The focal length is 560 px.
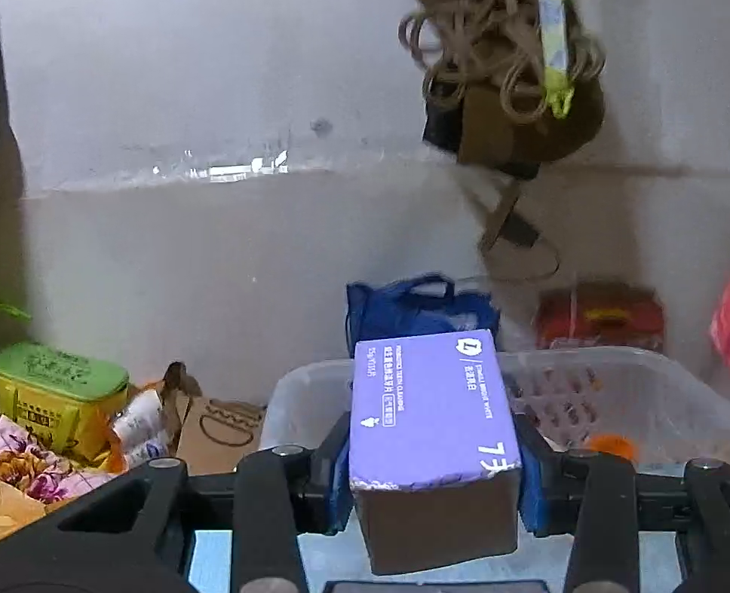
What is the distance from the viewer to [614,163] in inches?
38.69

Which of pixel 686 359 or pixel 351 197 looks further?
pixel 686 359

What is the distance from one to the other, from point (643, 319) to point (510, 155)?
1.612ft

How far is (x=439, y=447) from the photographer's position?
11.5cm

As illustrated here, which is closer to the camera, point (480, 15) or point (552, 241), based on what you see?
point (480, 15)

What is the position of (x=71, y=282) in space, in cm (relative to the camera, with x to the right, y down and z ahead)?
(-58.9, -2.7, 101.2)

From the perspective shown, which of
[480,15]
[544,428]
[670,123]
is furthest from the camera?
[670,123]

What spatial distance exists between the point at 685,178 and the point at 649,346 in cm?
35.7

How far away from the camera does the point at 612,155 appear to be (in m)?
0.98

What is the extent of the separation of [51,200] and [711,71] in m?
1.35

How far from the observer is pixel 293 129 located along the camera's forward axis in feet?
3.15

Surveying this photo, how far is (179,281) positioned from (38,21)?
0.61 m

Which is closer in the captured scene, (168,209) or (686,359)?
(168,209)

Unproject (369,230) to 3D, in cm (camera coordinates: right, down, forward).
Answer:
(0.8, -11.9, 101.1)

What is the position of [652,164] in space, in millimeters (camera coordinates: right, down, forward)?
(562, -264, 983)

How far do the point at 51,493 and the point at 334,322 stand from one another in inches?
23.78

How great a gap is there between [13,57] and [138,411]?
74.9cm

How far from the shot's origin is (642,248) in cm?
102.7

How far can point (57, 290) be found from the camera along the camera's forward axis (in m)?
1.01

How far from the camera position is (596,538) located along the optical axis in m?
0.07

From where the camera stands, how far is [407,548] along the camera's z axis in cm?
11.7

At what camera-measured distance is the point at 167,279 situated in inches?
40.14

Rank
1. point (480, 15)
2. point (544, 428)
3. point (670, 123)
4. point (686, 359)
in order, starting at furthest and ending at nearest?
point (686, 359) > point (670, 123) > point (480, 15) > point (544, 428)
